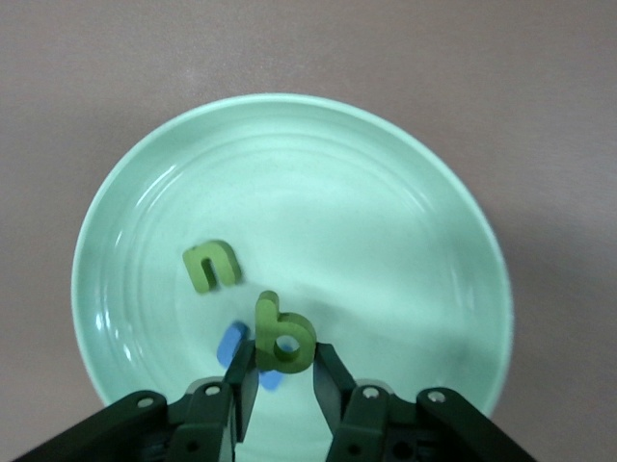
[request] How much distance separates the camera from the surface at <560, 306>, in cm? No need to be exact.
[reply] 17cm
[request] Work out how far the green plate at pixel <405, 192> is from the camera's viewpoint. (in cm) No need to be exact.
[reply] 17cm
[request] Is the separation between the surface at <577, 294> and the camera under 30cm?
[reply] yes
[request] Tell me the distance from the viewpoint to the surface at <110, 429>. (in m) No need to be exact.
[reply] 0.10m
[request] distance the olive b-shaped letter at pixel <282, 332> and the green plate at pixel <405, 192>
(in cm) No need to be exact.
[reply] 8cm
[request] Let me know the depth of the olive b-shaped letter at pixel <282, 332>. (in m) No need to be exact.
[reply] 0.14m
